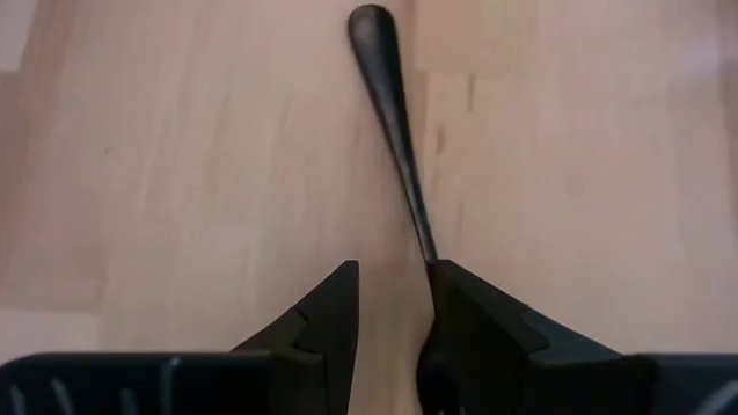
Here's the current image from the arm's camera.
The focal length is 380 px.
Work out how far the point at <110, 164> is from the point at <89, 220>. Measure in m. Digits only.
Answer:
0.019
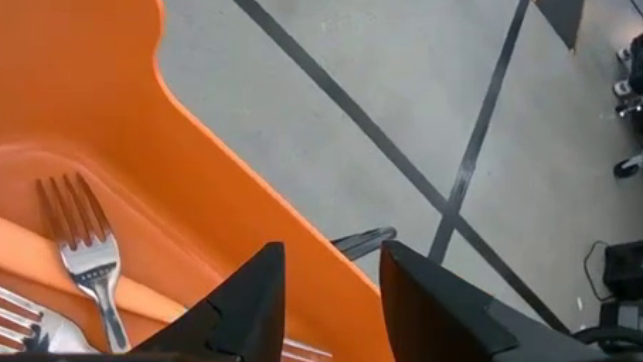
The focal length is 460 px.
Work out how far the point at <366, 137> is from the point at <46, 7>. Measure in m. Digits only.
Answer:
1.462
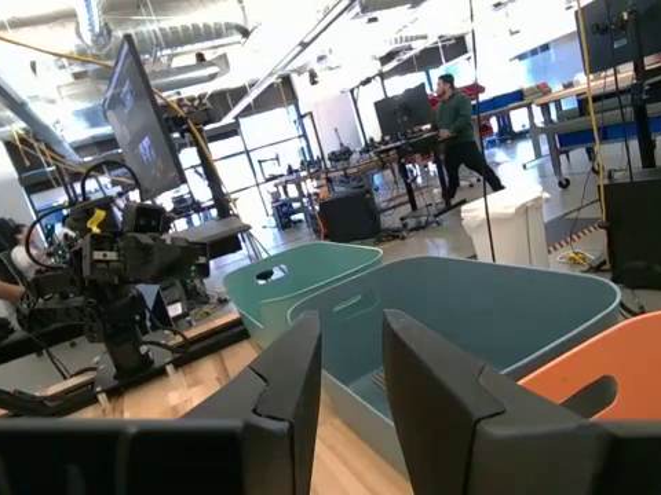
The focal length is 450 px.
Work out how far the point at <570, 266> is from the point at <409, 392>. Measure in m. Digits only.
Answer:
3.022
